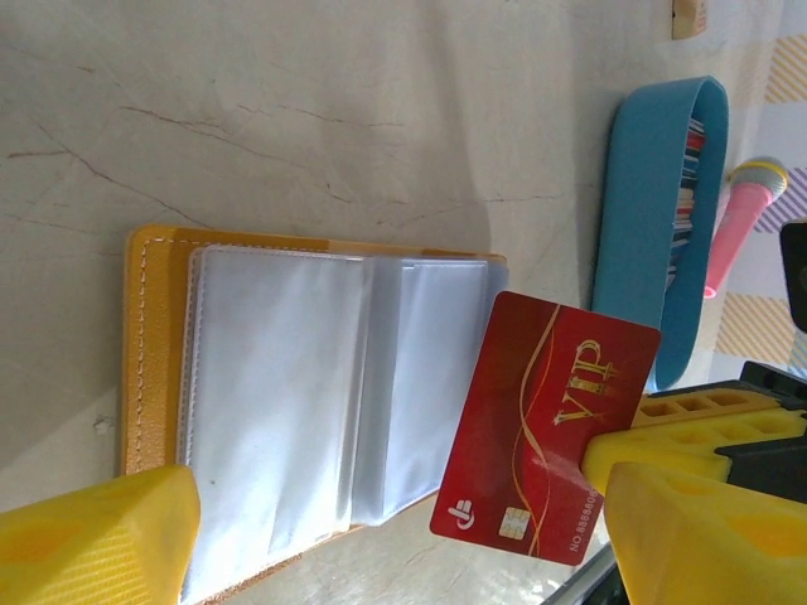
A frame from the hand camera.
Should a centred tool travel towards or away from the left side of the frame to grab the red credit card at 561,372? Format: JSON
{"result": "away from"}

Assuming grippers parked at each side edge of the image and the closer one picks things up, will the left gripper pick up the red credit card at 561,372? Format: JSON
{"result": "no"}

